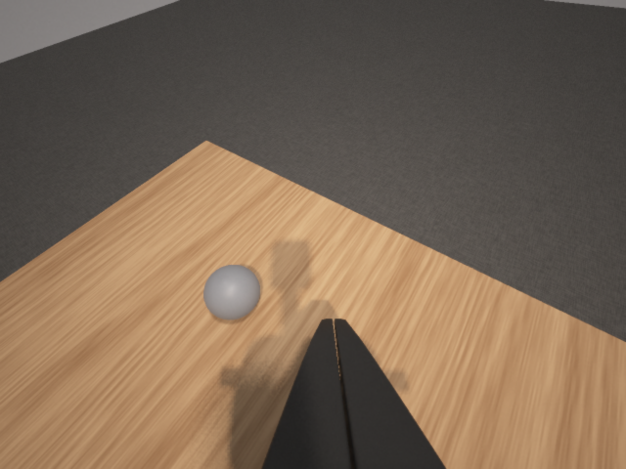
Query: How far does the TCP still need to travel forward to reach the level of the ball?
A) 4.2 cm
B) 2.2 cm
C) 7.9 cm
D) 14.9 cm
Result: A
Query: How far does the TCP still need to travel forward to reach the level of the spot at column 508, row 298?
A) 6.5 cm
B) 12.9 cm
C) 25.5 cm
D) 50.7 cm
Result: A
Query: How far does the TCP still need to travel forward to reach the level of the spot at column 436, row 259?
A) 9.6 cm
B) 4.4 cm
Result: A
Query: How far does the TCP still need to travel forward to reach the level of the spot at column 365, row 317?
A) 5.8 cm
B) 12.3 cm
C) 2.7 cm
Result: A
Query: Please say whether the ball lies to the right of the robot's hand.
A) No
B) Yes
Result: A
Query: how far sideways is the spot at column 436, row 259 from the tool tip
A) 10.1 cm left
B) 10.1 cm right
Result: B
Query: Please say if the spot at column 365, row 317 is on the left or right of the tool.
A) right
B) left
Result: A
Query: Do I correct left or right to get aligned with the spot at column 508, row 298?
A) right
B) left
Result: A
